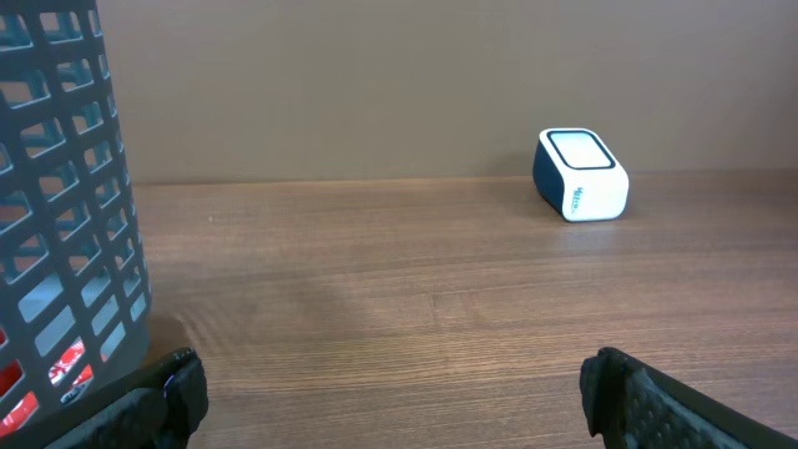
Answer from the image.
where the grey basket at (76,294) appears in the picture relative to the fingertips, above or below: above
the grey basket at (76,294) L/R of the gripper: left
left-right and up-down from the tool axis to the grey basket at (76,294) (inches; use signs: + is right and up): [-7.0, -2.4]
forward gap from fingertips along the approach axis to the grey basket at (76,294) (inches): 4.4
